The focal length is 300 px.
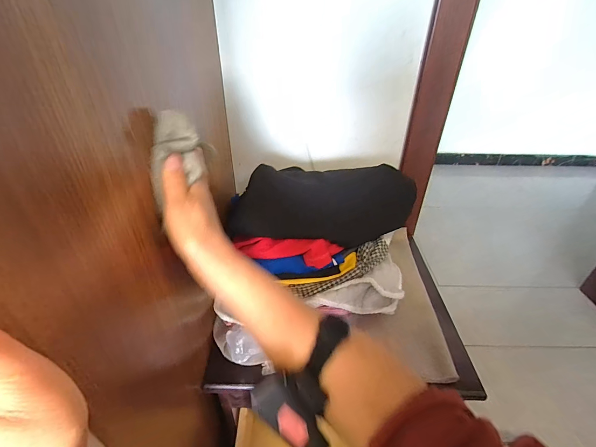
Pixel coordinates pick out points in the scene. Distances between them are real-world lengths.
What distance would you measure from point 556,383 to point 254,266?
3.384ft

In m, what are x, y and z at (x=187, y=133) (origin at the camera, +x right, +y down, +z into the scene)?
(-0.103, -0.083, 0.282)

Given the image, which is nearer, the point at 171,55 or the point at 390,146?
the point at 171,55

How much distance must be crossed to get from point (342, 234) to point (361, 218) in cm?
4.3

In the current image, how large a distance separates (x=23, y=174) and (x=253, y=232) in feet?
1.122

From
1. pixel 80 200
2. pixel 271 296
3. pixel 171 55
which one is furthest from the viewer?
pixel 171 55

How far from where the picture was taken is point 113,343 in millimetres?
217

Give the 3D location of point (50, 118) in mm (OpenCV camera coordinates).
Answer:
(-131, -56, 161)

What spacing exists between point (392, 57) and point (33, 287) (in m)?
0.557

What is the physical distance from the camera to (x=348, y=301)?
462mm

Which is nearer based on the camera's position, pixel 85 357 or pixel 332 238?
pixel 85 357

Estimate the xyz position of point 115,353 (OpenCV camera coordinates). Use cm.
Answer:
(-13.1, 9.3, 21.9)

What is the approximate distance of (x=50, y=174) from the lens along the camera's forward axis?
163mm

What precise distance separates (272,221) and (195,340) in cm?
20.4

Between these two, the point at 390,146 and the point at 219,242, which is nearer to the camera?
the point at 219,242

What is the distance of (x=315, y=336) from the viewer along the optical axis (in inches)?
9.88

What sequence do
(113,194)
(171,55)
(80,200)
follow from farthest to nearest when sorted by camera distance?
(171,55) → (113,194) → (80,200)

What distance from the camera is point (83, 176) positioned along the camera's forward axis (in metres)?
0.186

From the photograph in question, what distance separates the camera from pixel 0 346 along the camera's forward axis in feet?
0.419

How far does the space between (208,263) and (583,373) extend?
1.101 meters

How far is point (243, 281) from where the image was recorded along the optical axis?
0.266 m

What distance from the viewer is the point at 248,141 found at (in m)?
0.582

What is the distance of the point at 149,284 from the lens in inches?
10.75
